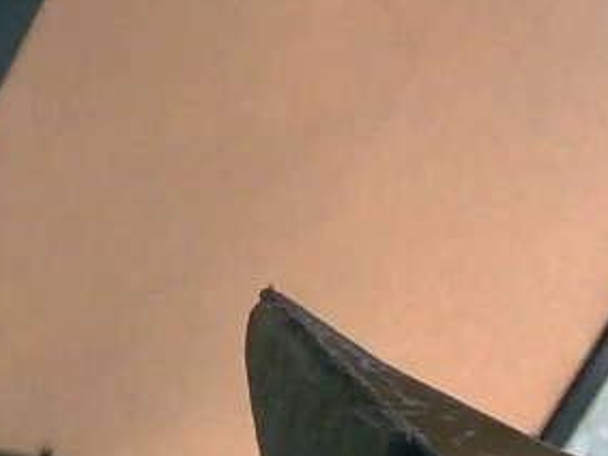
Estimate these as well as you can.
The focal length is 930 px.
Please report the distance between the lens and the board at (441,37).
About 30.7 centimeters from the camera.
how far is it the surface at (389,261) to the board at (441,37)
Just about 7.7 centimeters.
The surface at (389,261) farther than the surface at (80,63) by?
Looks like 10.8 centimeters.
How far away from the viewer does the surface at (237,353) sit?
30.4 centimeters, roughly.
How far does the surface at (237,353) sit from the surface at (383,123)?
About 8.6 centimeters, straight-line.
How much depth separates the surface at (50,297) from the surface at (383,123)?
Roughly 5.8 centimeters farther from the camera.
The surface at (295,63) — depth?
About 27.2 centimeters.
